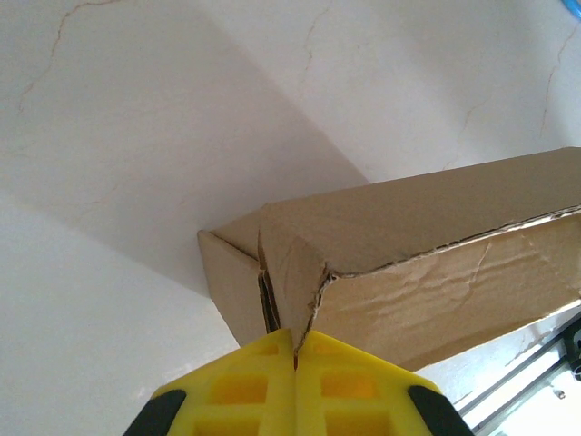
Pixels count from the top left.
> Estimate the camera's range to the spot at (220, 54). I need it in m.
From where the picture was taken, the spot at (220, 54) is about 0.243 m away.
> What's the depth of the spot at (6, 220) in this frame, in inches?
The z-distance from the camera to the spot at (6, 220) is 8.1 in.
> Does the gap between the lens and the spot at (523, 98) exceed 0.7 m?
Nope.
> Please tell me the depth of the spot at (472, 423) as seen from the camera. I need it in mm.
The range from the camera to the spot at (472, 423) is 357 mm.
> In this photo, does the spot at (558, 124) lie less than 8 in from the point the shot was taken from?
Nope.
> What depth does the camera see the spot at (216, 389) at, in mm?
In camera coordinates, the spot at (216, 389) has a depth of 66 mm.
